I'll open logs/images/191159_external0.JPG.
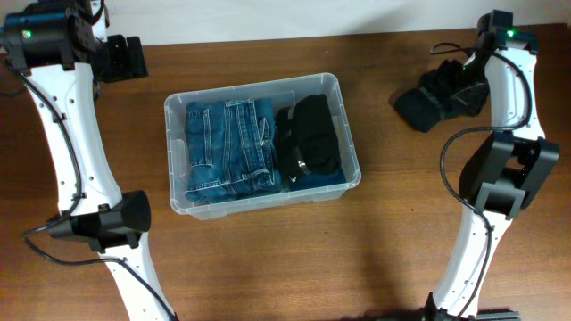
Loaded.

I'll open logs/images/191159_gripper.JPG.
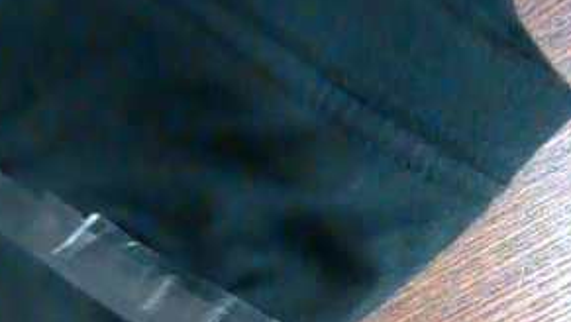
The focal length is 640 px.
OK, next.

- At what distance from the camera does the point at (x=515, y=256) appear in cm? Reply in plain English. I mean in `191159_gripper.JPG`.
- The point at (x=515, y=256) sits about 16.4 cm away.
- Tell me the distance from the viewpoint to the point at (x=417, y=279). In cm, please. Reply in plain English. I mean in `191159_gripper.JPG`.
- Its depth is about 16.6 cm.
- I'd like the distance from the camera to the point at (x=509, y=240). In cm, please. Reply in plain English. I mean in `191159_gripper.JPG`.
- 16.3 cm, roughly.
